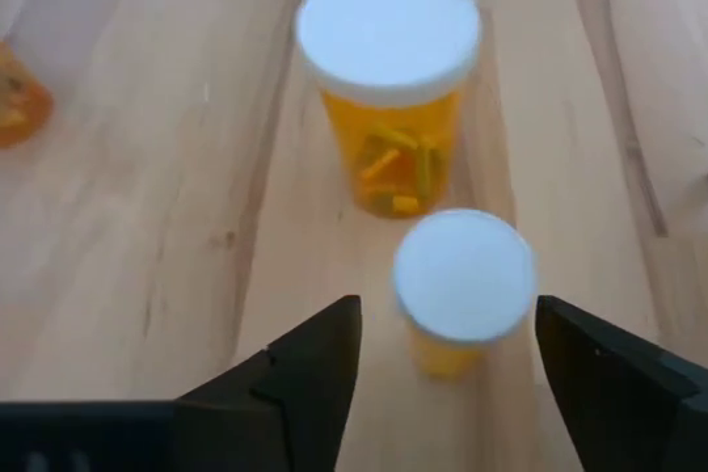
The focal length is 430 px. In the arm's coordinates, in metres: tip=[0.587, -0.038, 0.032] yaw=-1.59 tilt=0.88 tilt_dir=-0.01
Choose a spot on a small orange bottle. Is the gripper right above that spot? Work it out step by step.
Small orange bottle: at (463, 287)
Spot straight below the gripper: (455, 310)
Error right in the image: about -0.001 m
Error up in the image: about -0.008 m, after correcting for the viewing angle (in raw pixels, the point is above the landing spot)
Image right, in the arm's axes = (cos(yaw), sin(yaw)) = (cos(-1.59), sin(-1.59)) = (-0.019, -1.000)
Image up, in the arm's axes = (-sin(yaw), cos(yaw)) = (1.000, -0.019)
Move = error right * image right + error up * image up = -0.001 * (-0.019, -1.000) + (-0.008) * (1.000, -0.019) = (-0.008, 0.001) m
Target = tip + move = (0.587, -0.038) + (-0.008, 0.001) = (0.579, -0.037) m
Distance to move = sqrt((-0.008)^2 + 0.001^2) = 0.008 m
Lined up (within 0.02 m)? 0.008 < 0.02, so yes
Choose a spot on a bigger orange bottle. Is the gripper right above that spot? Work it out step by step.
Bigger orange bottle: at (387, 79)
Spot straight below the gripper: (455, 310)
Error right in the image: about -0.016 m
Error up in the image: about 0.041 m
Image right, in the arm's axes = (cos(yaw), sin(yaw)) = (cos(-1.59), sin(-1.59)) = (-0.019, -1.000)
Image up, in the arm's axes = (-sin(yaw), cos(yaw)) = (1.000, -0.019)
Move = error right * image right + error up * image up = -0.016 * (-0.019, -1.000) + 0.041 * (1.000, -0.019) = (0.041, 0.015) m
Target = tip + move = (0.587, -0.038) + (0.041, 0.015) = (0.628, -0.023) m
Distance to move = sqrt(0.041^2 + 0.015^2) = 0.044 m
Lined up (within 0.02 m)? 0.044 >= 0.02, so no
